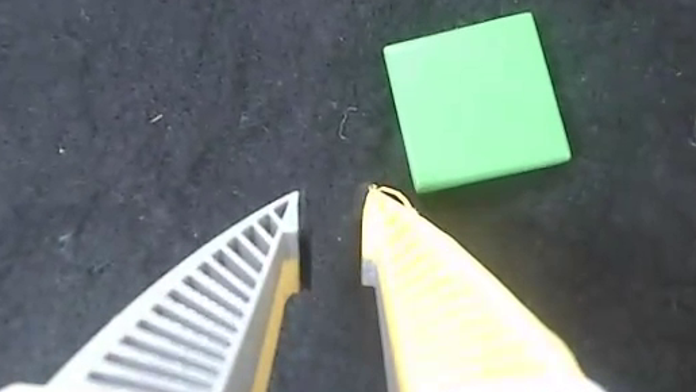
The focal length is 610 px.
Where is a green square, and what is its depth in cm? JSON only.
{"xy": [479, 114], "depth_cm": 13.8}
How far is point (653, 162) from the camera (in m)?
0.139
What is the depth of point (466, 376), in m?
0.083
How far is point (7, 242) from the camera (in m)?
0.158
